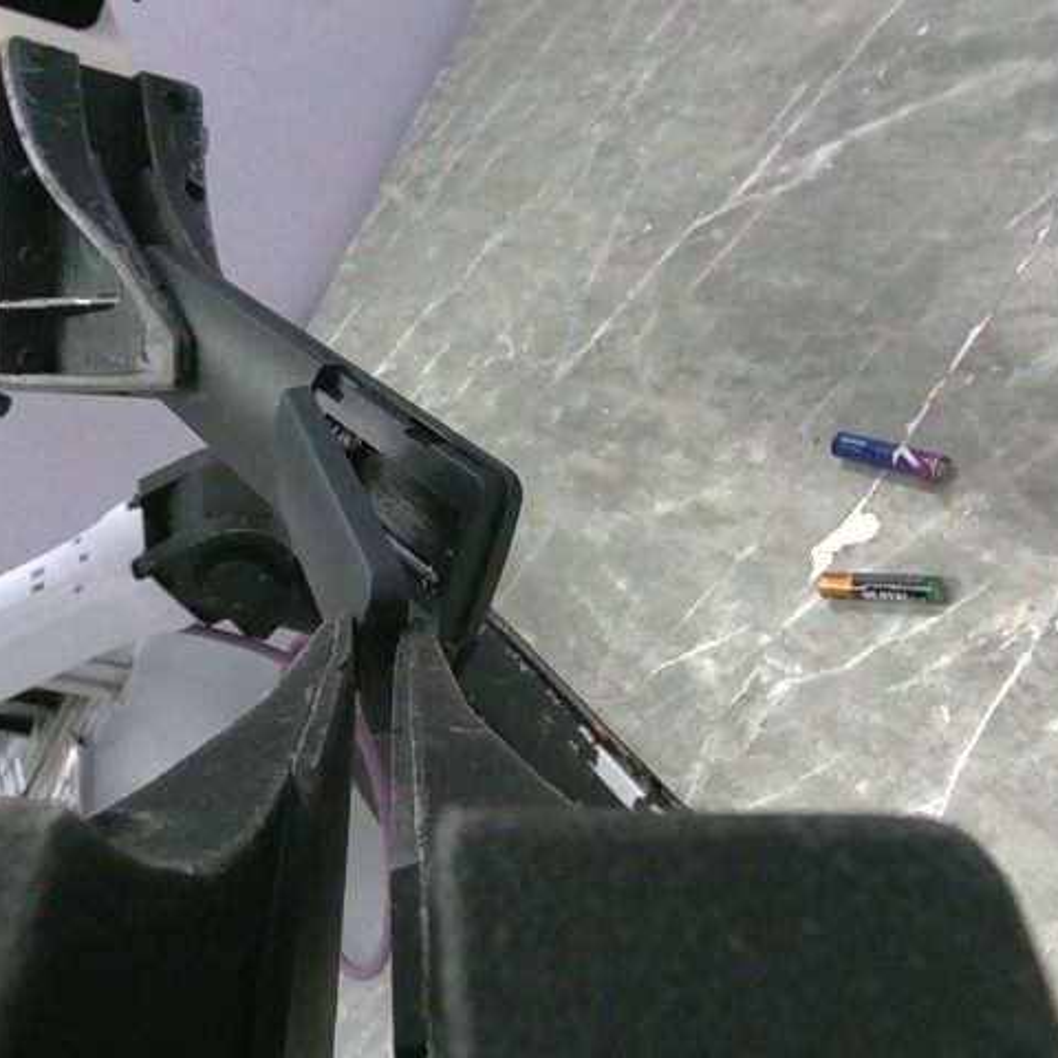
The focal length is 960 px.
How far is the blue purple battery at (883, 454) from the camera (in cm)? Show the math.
Physical size ~ 4.3 cm
Opposite edges: (831, 440), (951, 472)
Apparent size = sqrt((951 - 831)**2 + (472 - 440)**2) = 124 px
Depth = focal length * physical size / apparent size = 960 * 4.3 / 124 = 33.3 cm
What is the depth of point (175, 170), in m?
0.289
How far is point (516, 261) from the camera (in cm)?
58.1
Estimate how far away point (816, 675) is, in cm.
35.6
